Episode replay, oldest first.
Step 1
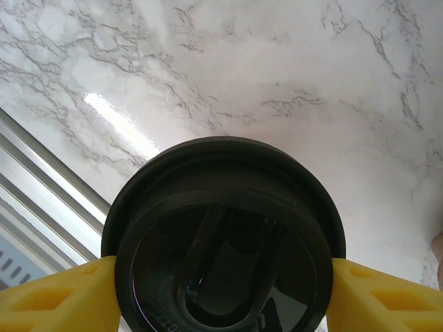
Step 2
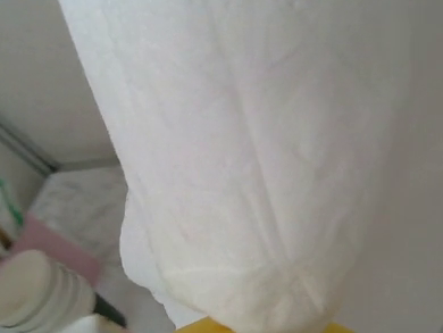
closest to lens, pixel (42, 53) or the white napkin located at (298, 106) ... the white napkin located at (298, 106)
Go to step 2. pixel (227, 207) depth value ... 7.8 cm
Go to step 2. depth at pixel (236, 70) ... 7.4 cm
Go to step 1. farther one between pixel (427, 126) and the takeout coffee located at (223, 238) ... pixel (427, 126)
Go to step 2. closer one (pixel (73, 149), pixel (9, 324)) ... pixel (9, 324)
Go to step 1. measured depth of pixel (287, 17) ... 18.2 cm
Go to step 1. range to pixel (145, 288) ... 8.8 cm
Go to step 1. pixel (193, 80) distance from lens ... 19.8 cm
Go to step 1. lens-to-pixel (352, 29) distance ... 17.9 cm
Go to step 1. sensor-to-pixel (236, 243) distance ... 8.6 cm
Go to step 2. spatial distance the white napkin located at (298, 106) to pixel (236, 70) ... 1.2 cm
